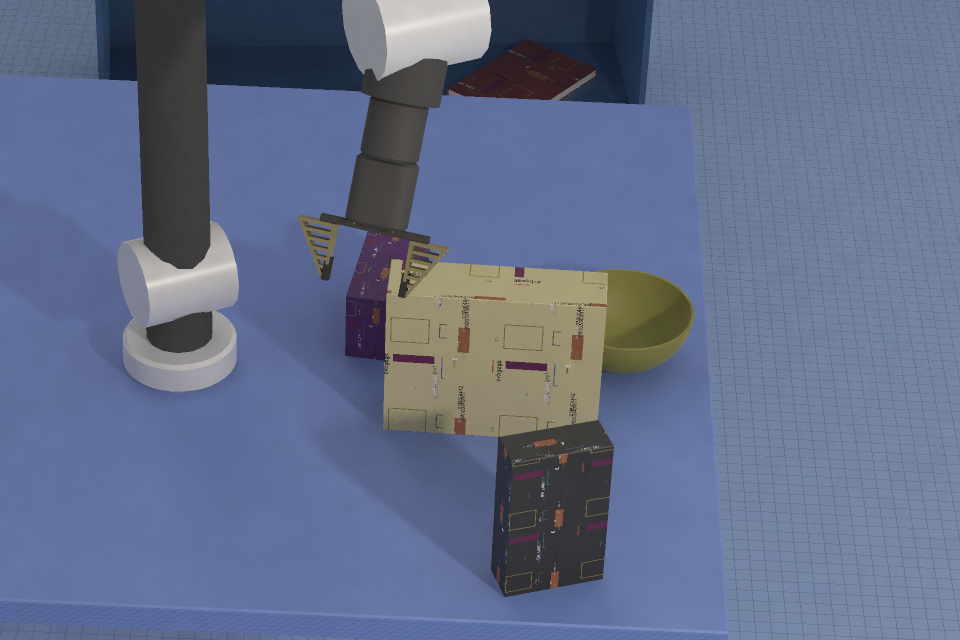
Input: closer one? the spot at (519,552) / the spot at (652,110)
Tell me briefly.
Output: Going with the spot at (519,552).
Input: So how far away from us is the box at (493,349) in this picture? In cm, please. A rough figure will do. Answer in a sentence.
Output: The depth is 281 cm.
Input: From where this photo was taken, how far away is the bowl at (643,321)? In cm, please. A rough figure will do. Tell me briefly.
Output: About 303 cm.
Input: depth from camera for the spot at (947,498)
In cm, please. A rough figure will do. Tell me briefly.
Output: Maybe 386 cm.
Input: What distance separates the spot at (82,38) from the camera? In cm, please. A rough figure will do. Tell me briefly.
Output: Somewhere near 476 cm.
